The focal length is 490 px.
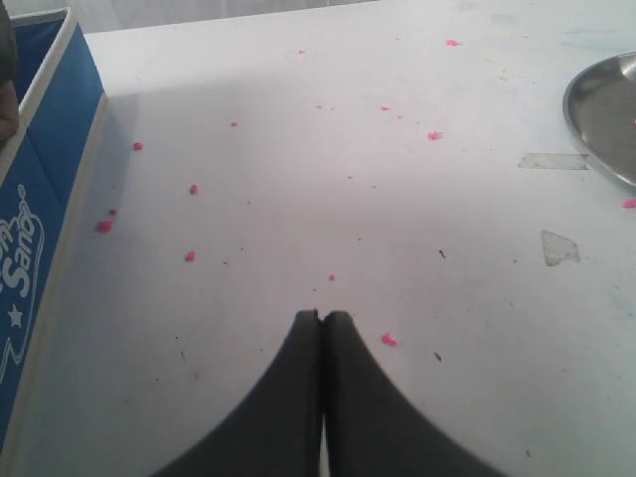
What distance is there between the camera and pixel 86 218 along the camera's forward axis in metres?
0.363

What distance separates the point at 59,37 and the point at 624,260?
1.447 ft

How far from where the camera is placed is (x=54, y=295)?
0.309 metres

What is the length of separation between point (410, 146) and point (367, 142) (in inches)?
1.44

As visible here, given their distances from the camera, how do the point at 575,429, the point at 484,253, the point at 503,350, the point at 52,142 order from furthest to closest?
the point at 52,142, the point at 484,253, the point at 503,350, the point at 575,429

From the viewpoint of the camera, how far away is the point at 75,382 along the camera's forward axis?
264 millimetres

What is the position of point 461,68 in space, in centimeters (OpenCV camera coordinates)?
(14.8, -15.1, 50.1)

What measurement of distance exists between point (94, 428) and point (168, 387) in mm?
38

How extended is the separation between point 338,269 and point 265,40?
15.20 inches

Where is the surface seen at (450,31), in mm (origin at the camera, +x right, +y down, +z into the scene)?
(155, -214, 570)

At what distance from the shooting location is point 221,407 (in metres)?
0.247

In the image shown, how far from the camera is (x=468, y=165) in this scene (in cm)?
37.8

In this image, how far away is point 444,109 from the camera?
0.442 meters

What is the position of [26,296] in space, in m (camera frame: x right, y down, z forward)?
(-0.161, 0.045, 0.275)

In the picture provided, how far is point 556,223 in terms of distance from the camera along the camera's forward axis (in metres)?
0.326

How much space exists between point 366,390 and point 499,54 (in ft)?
1.687

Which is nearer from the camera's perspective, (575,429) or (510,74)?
(575,429)

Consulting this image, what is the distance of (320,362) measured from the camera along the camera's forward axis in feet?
0.301

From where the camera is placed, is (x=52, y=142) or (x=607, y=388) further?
(x=52, y=142)

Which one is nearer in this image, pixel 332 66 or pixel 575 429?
pixel 575 429

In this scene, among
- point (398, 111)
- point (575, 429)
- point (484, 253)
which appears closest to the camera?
point (575, 429)

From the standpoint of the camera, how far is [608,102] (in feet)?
1.388

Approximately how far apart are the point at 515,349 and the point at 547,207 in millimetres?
122
